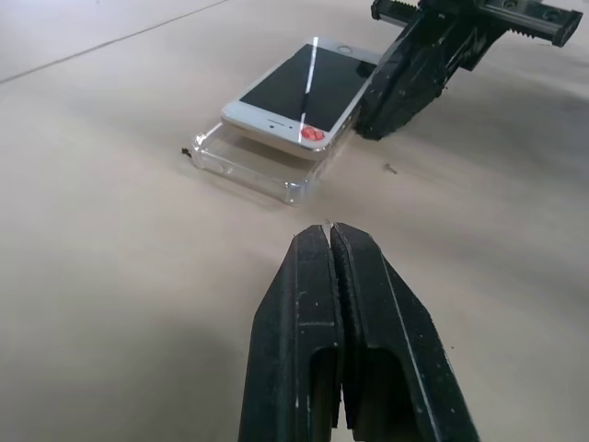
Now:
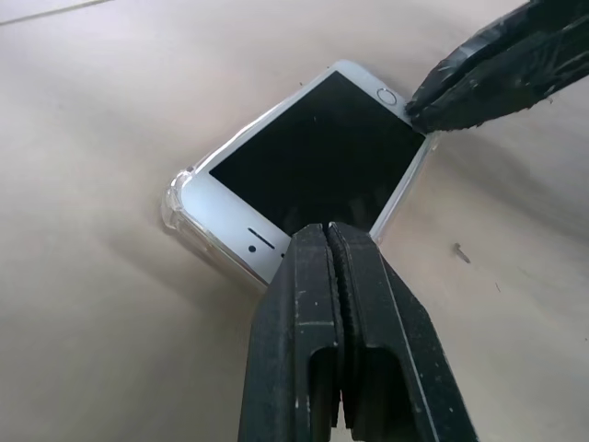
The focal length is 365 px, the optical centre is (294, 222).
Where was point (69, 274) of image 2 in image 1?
[107, 199]
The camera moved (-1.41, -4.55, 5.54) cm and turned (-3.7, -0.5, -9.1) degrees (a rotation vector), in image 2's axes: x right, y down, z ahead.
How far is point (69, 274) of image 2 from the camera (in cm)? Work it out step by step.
Same point in image 1: (107, 199)
Lens distortion: small
Corrected for the turn = (107, 199) rotated by (3.7, 0.5, 9.1) degrees = (117, 146)
Disparity in y = 146 - 274 = -128 px
Pixels from centre = 146 - 222 = -76 px
Depth = (focal length * move down - pixels from centre * move ahead) / disparity = (365 * (-4.55) - (-76) * 5.54) / (-128) = (-1660.75 - (-421.04)) / (-128) = -1239.71 / (-128) = 9.7 cm
